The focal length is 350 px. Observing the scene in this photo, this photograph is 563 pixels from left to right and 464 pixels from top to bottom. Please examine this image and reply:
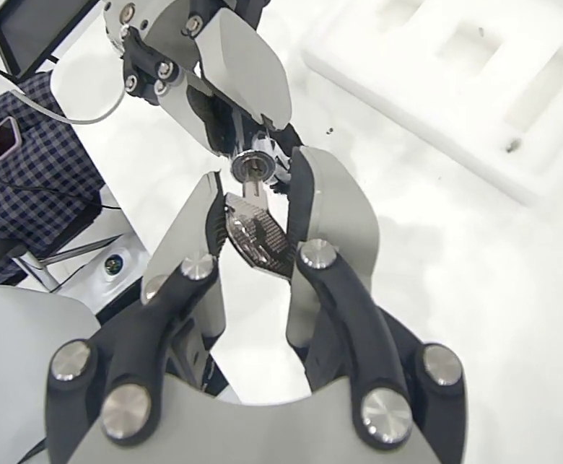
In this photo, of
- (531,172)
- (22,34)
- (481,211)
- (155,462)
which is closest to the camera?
(155,462)

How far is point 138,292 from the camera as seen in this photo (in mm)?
784

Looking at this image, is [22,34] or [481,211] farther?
[22,34]

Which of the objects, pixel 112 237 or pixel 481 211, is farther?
pixel 112 237

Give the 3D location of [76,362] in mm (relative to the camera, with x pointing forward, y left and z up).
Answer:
(70, 41, -26)

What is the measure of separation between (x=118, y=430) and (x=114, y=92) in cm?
57.9

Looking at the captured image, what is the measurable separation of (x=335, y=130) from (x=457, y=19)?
183 millimetres

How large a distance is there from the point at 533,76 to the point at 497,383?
30.8 cm

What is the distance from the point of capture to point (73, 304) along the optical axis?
0.469 meters

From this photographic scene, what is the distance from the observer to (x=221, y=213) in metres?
0.116

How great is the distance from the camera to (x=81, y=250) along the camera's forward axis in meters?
0.850

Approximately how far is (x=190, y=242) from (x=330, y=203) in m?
0.041

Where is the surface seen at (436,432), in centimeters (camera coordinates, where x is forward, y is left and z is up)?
(7.1, -2.9, -3.8)

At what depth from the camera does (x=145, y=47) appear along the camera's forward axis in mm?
155

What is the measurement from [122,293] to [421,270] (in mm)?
649

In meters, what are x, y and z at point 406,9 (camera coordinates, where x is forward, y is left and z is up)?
(0.364, -0.145, 0.257)

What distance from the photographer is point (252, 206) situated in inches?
4.79

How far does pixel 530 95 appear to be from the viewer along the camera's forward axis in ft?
1.070

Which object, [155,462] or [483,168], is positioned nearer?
[155,462]

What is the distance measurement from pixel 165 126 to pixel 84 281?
515mm

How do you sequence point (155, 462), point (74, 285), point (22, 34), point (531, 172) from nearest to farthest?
point (155, 462)
point (531, 172)
point (74, 285)
point (22, 34)

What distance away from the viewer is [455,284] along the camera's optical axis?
370 mm

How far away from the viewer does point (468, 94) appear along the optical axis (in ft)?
1.126
